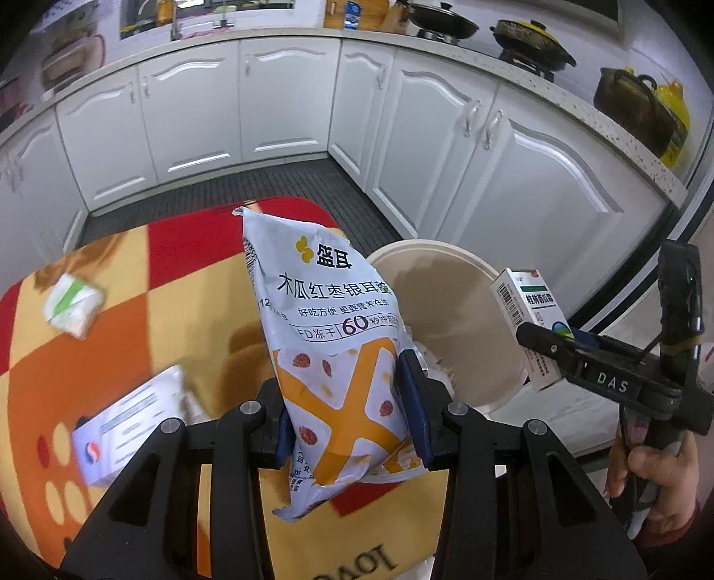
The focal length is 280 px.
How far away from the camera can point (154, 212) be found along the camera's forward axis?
99.8cm

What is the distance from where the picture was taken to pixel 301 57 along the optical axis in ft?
2.885

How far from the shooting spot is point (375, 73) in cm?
78.7

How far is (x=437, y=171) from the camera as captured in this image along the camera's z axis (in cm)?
72.6

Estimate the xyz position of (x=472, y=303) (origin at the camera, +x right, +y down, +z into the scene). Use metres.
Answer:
(0.201, 0.020, 0.433)

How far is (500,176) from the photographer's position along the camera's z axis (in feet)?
1.780

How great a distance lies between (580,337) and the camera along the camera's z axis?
17.4cm

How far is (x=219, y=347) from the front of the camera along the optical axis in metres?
0.191

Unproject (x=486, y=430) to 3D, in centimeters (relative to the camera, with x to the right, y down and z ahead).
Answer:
(3.8, 4.0, 6.5)

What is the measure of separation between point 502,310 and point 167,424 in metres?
0.230

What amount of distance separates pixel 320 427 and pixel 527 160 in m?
0.631

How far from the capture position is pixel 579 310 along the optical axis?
44.8cm

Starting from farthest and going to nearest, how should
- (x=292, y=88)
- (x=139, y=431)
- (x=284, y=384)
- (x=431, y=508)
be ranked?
1. (x=292, y=88)
2. (x=431, y=508)
3. (x=139, y=431)
4. (x=284, y=384)

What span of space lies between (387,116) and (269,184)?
0.645 meters

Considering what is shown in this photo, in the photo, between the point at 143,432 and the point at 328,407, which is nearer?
the point at 328,407

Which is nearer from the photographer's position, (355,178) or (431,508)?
(431,508)

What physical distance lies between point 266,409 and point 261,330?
0.440 ft

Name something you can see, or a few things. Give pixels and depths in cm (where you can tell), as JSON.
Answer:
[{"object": "cream trash bin", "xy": [451, 277], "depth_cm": 43.1}, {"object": "flat white carton", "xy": [130, 420]}]
